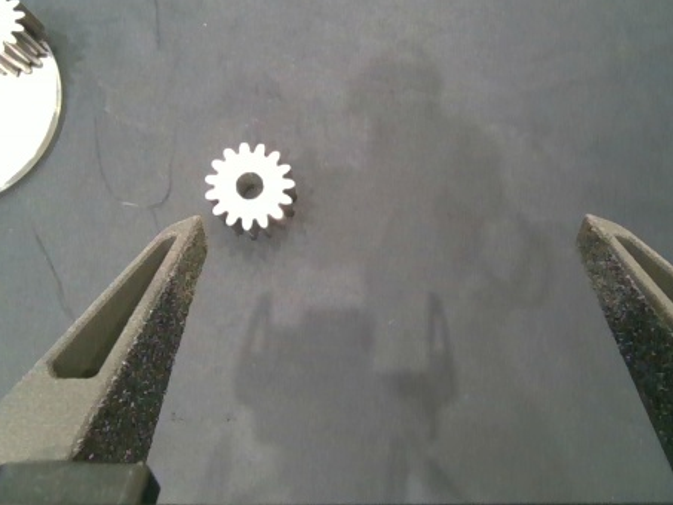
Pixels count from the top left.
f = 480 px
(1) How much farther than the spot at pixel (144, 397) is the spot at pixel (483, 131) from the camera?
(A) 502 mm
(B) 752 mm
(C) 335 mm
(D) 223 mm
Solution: (D)
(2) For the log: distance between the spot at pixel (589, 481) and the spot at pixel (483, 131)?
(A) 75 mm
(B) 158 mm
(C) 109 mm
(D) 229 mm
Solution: (D)
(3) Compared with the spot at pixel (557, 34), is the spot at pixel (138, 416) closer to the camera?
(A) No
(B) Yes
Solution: (B)
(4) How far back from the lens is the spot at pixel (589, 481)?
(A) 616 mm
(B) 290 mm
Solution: (B)
